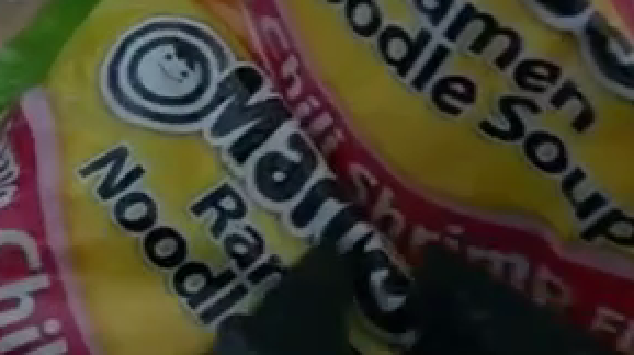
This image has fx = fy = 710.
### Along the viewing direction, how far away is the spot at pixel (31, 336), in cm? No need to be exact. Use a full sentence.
From the viewpoint of this photo, the spot at pixel (31, 336) is 10 cm away.

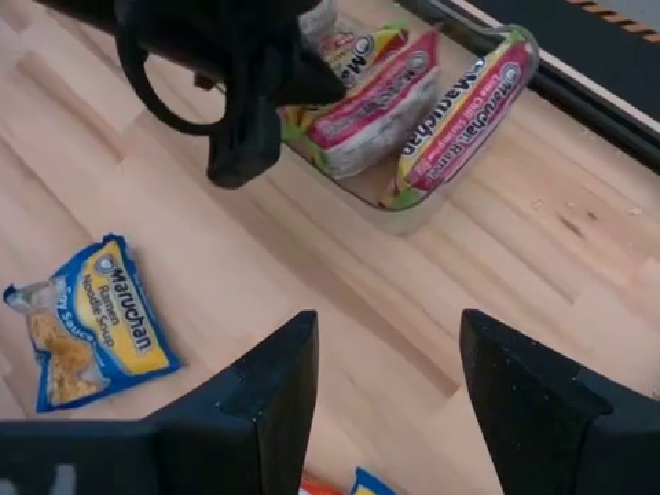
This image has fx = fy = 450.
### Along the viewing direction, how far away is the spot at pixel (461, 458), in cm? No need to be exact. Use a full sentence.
From the viewpoint of this photo, the spot at pixel (461, 458) is 35 cm away.

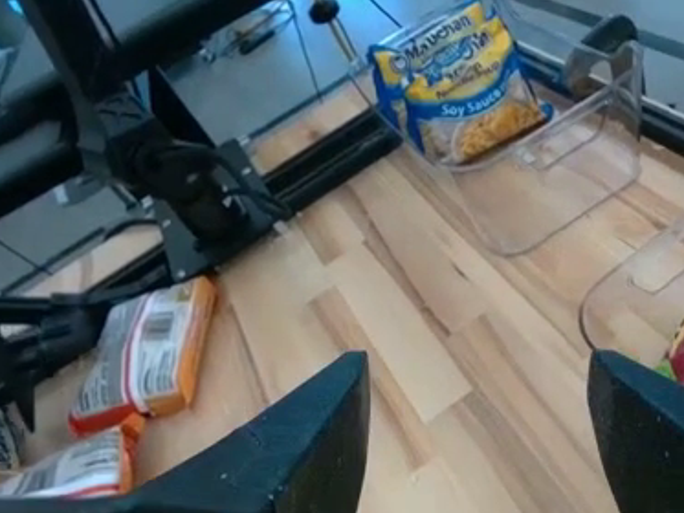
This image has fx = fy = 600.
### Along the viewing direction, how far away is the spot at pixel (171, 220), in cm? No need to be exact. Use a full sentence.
From the viewpoint of this photo, the spot at pixel (171, 220) is 70 cm away.

